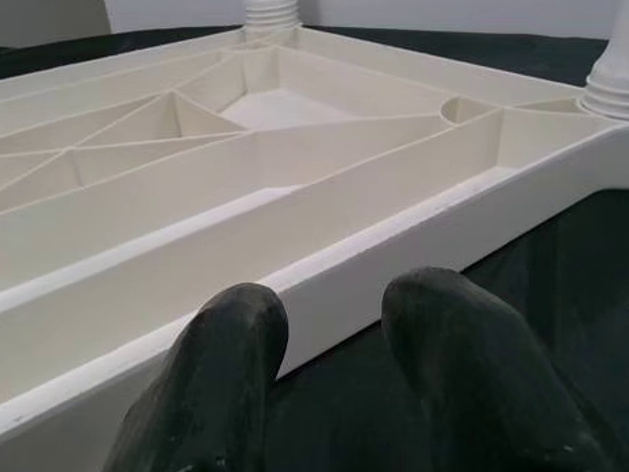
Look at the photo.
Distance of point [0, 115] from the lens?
Around 324 millimeters
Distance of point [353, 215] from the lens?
Around 218 millimeters
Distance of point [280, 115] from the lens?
Around 367 millimeters
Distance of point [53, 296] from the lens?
Around 149 millimeters
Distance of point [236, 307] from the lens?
Around 82 millimeters
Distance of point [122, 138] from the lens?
Around 293 millimeters
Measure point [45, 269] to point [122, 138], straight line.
Around 103 millimeters
